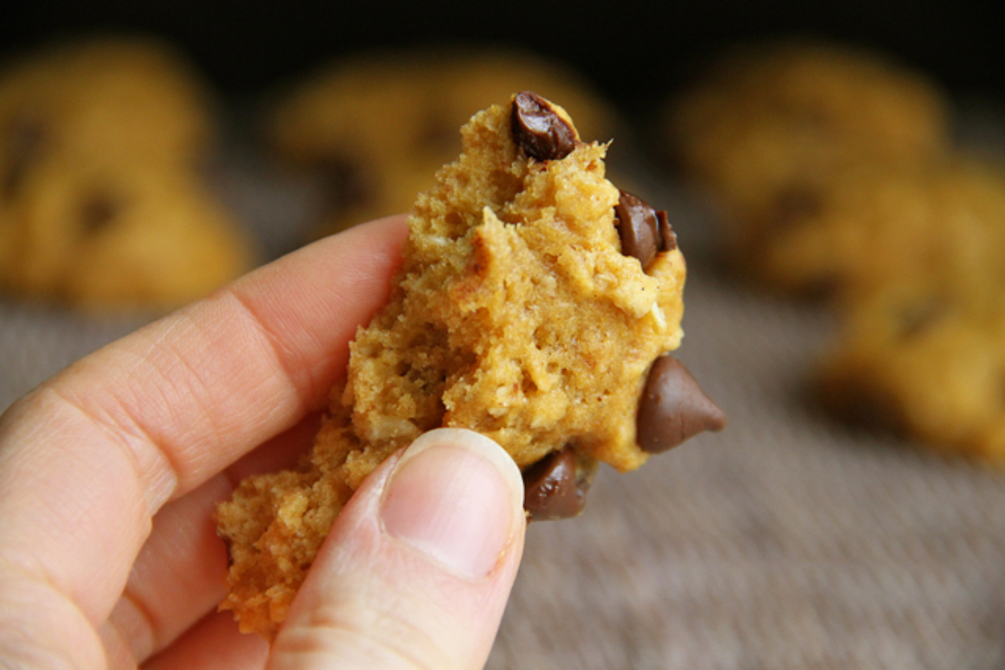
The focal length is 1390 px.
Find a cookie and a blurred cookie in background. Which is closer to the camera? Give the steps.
Cookie: pixel (492, 347), depth ≈ 12.8 cm
Blurred cookie in background: pixel (409, 121), depth ≈ 28.9 cm
Depths: 12.8 < 28.9
Closer: cookie
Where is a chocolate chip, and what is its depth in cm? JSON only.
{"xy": [674, 408], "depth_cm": 13.4}
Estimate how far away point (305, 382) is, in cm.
15.0
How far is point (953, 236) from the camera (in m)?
0.255
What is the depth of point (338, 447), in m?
0.137
